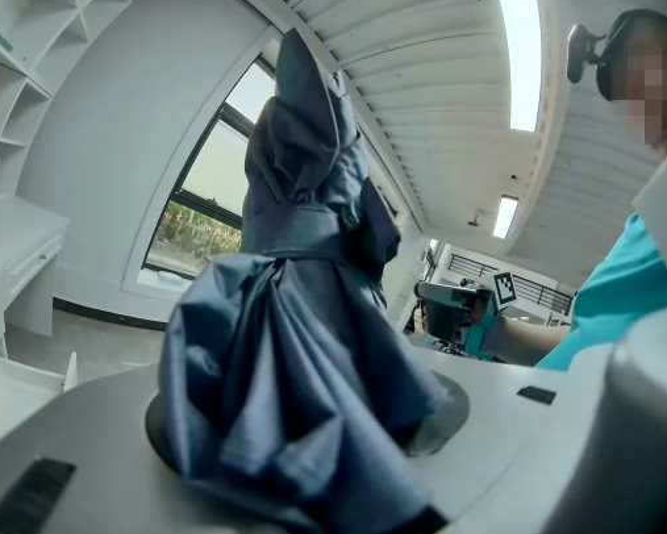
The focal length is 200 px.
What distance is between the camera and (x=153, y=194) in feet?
2.94

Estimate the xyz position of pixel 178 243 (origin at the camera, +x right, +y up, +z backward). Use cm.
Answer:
(-134.3, 17.6, -140.4)

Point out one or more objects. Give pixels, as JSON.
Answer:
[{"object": "drawer", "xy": [17, 387]}]

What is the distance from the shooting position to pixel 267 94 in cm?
142.2

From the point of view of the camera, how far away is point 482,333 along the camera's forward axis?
300 mm

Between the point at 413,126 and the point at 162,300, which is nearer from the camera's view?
the point at 162,300

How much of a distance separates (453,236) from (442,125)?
3.14m

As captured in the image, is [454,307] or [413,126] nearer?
[454,307]

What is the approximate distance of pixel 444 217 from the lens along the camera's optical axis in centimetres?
381.6

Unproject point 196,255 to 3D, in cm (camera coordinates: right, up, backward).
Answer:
(-126.0, 8.2, -157.4)

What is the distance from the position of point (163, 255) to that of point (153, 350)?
79.8 cm

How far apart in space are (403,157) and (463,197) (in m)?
1.22

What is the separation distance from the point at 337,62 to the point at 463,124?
55.31 inches

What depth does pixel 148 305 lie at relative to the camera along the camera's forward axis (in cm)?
109.5

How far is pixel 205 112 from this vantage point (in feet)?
3.02

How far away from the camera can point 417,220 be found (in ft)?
13.03

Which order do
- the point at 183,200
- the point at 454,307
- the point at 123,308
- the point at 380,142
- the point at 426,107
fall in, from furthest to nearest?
1. the point at 380,142
2. the point at 426,107
3. the point at 183,200
4. the point at 123,308
5. the point at 454,307

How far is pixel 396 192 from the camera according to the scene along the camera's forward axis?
3161 millimetres
